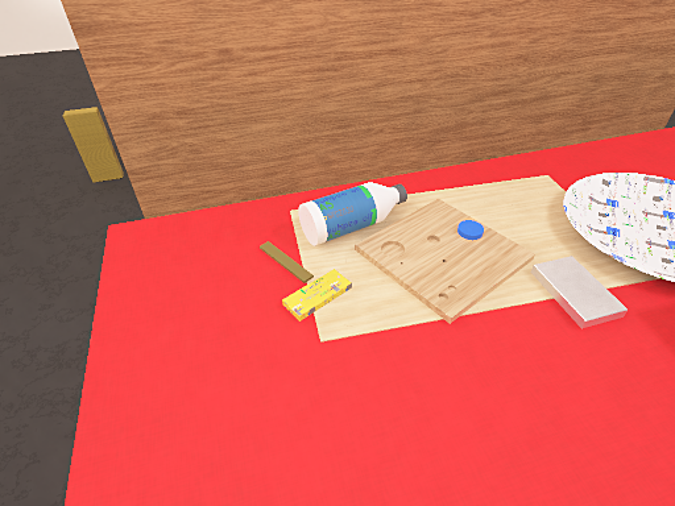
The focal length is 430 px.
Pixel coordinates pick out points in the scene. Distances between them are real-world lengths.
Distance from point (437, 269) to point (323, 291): 15.7 centimetres
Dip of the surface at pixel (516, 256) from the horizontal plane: 1 deg
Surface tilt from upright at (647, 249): 90 deg
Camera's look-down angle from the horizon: 42 deg
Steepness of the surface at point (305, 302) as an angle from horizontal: 1 deg
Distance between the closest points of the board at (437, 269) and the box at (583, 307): 1.2 centimetres
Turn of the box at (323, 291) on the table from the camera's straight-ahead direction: 50 deg
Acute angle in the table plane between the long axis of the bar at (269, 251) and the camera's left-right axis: 46 deg
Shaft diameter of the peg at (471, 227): 3.7 centimetres
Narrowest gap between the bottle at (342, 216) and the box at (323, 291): 5.0 centimetres
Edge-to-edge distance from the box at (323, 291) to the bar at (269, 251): 1.2 centimetres
